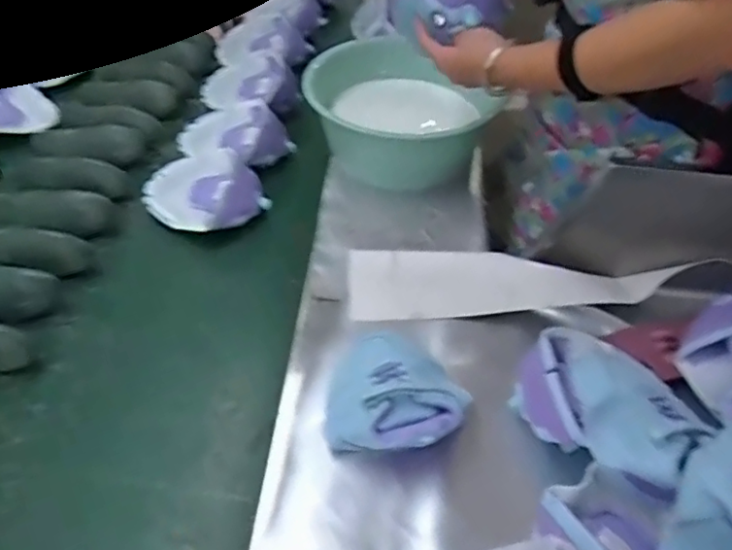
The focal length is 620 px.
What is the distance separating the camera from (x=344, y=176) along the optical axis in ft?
3.181

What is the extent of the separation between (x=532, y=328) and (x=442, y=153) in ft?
1.017

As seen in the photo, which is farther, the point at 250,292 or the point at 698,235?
the point at 250,292

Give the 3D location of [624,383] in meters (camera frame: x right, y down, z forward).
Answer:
(0.254, 0.106, 0.607)

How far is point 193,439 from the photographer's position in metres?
0.691

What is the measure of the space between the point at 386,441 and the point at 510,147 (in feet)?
2.425

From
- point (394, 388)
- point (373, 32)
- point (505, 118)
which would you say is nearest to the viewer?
point (394, 388)

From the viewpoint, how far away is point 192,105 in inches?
47.55

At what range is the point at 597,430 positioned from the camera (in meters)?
0.581

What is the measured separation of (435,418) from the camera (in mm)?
600

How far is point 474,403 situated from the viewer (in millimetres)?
675

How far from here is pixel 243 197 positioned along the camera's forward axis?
916 millimetres

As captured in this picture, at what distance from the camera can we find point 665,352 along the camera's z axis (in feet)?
2.334

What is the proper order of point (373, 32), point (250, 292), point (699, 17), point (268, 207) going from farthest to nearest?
point (373, 32) → point (268, 207) → point (250, 292) → point (699, 17)

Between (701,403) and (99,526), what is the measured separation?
63.6 cm

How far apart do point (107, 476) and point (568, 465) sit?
1.571 ft

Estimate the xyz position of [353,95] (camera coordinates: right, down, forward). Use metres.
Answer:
(-0.020, -0.302, 1.041)

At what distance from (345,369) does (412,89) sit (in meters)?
0.542

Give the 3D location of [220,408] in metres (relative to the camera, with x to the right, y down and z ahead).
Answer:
(-0.169, 0.155, 0.719)

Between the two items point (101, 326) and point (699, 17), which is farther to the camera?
point (101, 326)

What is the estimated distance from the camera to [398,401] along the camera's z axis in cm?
61.6

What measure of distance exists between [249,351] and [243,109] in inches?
19.25

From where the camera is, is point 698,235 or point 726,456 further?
point 698,235
